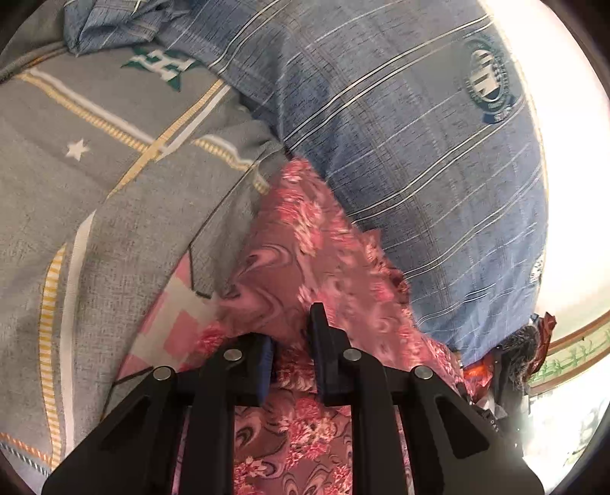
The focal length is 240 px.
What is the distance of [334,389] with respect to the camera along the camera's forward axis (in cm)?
6.7

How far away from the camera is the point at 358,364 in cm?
7.2

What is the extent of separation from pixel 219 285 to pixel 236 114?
17.6cm

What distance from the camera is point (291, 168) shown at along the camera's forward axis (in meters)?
0.209

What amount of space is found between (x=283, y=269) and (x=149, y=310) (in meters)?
0.073

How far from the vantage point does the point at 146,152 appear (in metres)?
0.115

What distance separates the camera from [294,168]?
0.210 metres

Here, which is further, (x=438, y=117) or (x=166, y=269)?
(x=438, y=117)

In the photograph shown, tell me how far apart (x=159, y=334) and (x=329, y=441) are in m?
0.141

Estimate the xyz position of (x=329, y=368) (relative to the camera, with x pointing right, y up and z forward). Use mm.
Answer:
(12, -42, 75)

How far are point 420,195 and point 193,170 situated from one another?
0.302 metres

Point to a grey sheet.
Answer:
[95, 190]

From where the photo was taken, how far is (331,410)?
0.488ft

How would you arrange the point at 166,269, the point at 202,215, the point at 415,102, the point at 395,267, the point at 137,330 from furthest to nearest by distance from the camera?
the point at 395,267 > the point at 415,102 > the point at 202,215 > the point at 166,269 > the point at 137,330

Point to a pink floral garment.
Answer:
(305, 243)

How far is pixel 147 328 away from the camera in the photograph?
0.086 metres

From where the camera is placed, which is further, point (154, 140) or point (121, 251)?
point (154, 140)

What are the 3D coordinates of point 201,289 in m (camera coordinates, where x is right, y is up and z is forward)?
(-0.049, -0.020, 0.115)

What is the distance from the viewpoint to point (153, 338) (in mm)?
87

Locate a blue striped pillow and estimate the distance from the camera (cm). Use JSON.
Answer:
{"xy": [419, 133], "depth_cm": 25.1}
